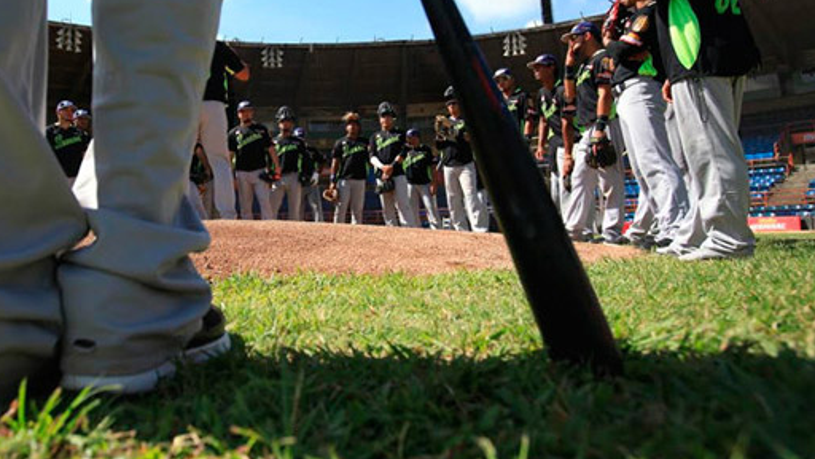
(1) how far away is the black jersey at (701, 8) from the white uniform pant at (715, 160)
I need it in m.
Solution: Approximately 0.700 meters.
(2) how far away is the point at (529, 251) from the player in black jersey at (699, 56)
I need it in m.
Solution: Approximately 2.383 meters.
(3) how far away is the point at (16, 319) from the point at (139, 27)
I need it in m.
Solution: Approximately 0.579 meters.
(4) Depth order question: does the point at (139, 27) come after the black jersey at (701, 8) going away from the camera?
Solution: No.
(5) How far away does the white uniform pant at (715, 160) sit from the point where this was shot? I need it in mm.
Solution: Approximately 3099 millimeters.
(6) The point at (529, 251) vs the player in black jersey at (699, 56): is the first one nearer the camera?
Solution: Yes.
